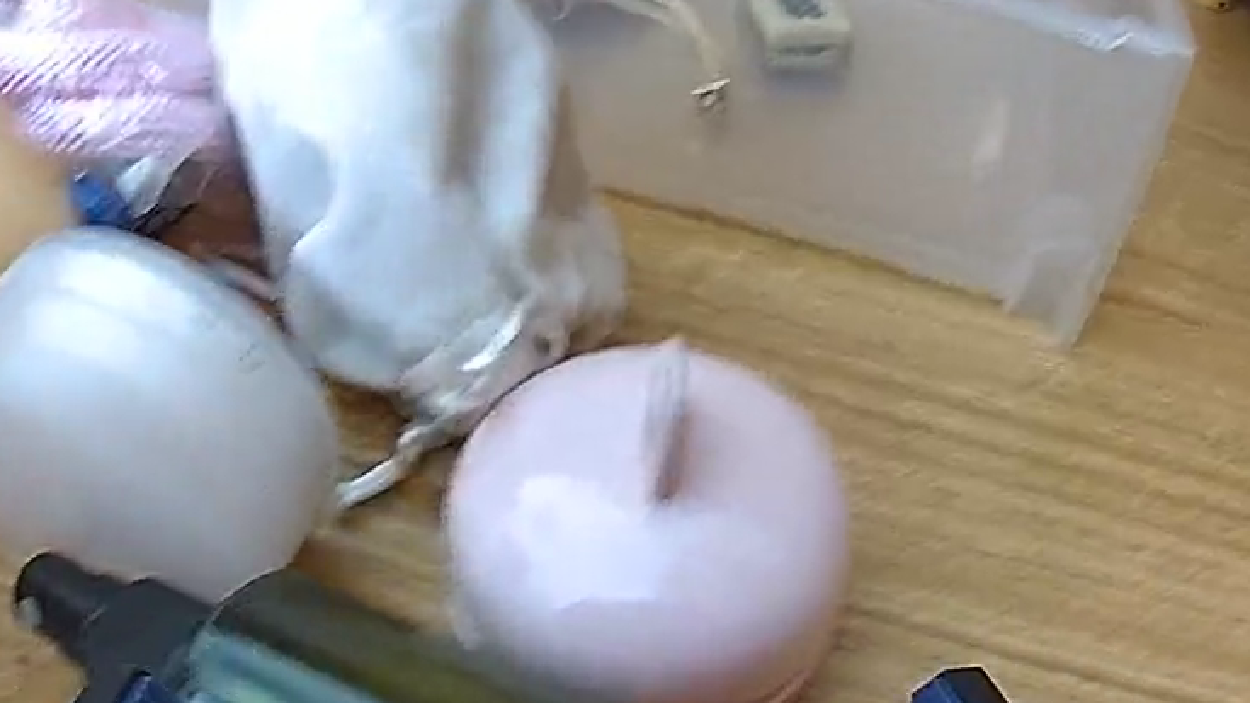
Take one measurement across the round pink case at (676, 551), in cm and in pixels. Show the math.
Real size ≈ 6.0 cm
Endpoints: (483, 421), (827, 652)
Apparent size = √((827 − 483)² + (652 − 421)²) = 414 px
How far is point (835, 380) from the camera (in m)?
0.209
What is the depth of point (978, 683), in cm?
10.3
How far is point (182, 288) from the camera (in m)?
0.139
